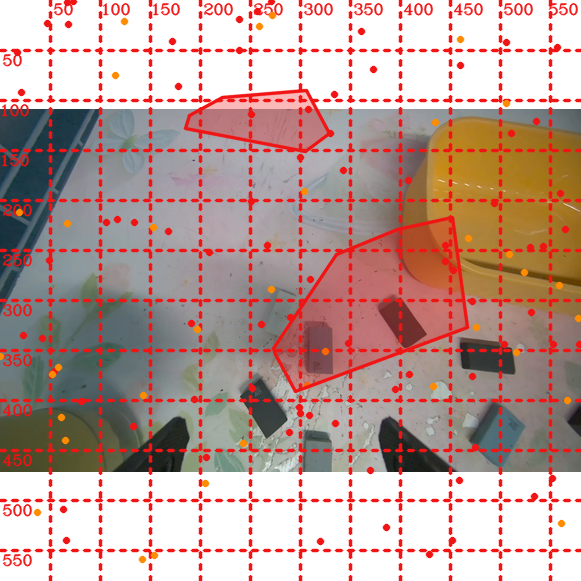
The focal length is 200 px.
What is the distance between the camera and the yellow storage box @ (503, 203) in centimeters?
25.2 cm
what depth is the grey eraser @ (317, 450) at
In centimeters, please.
18.5 cm
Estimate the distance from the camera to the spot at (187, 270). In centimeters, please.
23.7 cm
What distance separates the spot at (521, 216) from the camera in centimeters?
24.7 cm
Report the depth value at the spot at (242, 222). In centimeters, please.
25.2 cm
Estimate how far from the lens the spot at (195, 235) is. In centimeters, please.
24.8 cm
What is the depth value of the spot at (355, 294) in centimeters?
22.9 cm
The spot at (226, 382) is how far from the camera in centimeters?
20.7 cm
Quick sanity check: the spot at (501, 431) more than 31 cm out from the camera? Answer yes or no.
No
